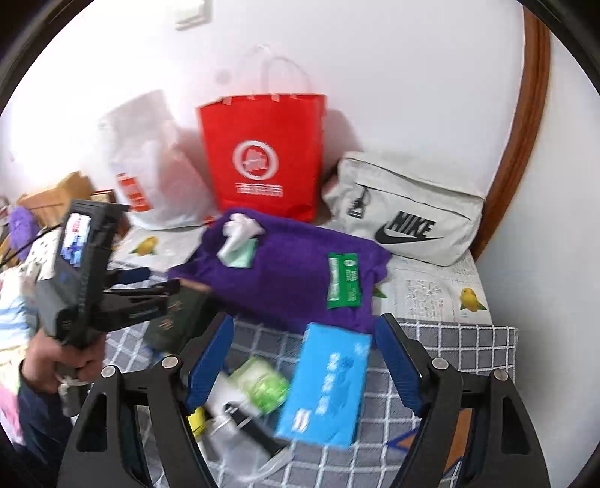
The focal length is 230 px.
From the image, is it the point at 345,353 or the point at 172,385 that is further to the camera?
the point at 345,353

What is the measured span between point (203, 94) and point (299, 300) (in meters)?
0.51

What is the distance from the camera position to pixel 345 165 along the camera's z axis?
0.42 m

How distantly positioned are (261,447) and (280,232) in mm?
398

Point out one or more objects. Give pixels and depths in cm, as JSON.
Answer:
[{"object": "purple towel", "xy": [293, 269], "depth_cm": 42.8}, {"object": "dark green box", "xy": [176, 319], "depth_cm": 28.6}, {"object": "green-topped bottle", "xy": [258, 386], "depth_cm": 27.1}, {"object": "blue tissue pack", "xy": [326, 383], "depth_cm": 24.2}, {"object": "beige Nike bag", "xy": [404, 214], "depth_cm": 40.5}, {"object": "green wipe sachet", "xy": [344, 281], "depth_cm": 40.5}]

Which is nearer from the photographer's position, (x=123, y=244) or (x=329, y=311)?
(x=329, y=311)

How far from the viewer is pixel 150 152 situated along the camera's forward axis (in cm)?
33.5

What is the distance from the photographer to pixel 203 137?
0.39 meters

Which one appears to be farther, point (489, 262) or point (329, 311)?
point (489, 262)

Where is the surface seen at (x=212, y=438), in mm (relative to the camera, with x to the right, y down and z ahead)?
(-122, 241, 215)

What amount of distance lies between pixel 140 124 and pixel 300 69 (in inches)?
13.23

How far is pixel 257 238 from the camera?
47.6 cm

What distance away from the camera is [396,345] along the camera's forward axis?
0.285 ft

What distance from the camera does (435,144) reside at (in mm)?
438

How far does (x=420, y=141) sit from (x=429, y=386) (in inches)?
21.25

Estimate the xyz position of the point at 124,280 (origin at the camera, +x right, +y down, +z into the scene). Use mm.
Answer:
(-229, 32, 226)

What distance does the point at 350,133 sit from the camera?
1.519ft

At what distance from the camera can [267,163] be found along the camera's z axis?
1.341ft
